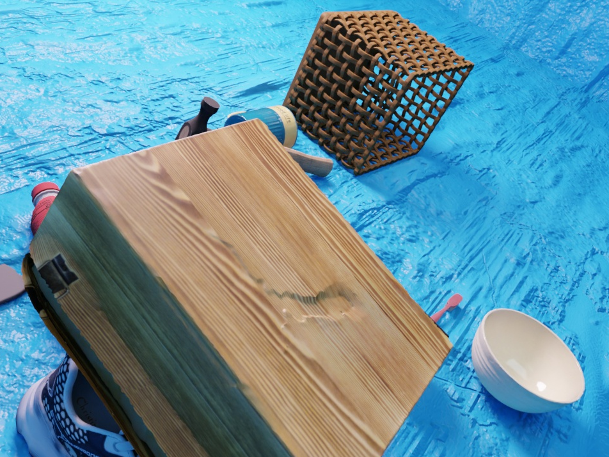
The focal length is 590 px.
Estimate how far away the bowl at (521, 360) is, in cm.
80.0
